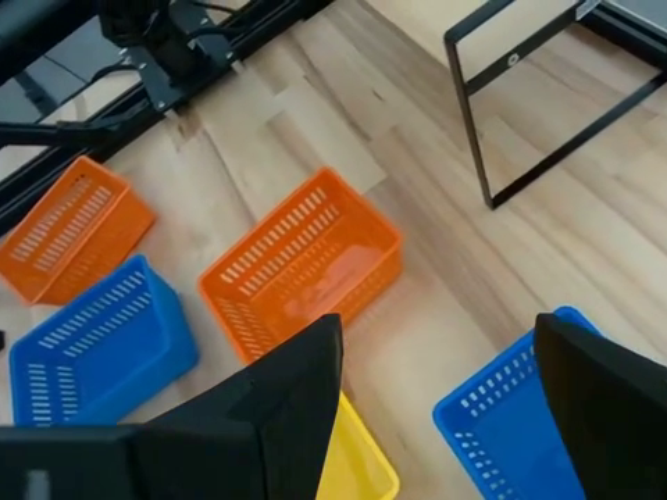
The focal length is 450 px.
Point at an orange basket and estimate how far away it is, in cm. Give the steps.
Position in the image: (107, 229)
Edge pixels: (22, 297), (125, 180)
Size in the image = sqrt((125 - 22)^2 + (297 - 180)^2) = 156 px
Physical size: about 15.9 cm
Distance = focal length * physical size / size in the image = 450 * 15.9 / 156 = 45.9 cm
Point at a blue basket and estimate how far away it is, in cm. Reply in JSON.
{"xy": [104, 354], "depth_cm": 45.0}
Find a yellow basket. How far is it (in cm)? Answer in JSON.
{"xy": [360, 478], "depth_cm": 33.1}
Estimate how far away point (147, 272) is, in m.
0.413
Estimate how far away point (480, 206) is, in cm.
40.2
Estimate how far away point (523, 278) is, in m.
0.362
